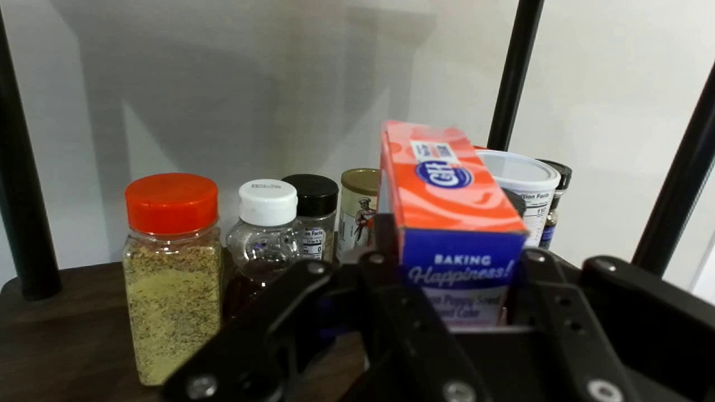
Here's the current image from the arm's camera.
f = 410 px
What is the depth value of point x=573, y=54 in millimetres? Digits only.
756
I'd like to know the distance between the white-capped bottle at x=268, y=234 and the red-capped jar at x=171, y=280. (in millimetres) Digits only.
66
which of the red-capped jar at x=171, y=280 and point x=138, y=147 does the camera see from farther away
point x=138, y=147
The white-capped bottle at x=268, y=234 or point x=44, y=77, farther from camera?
point x=44, y=77
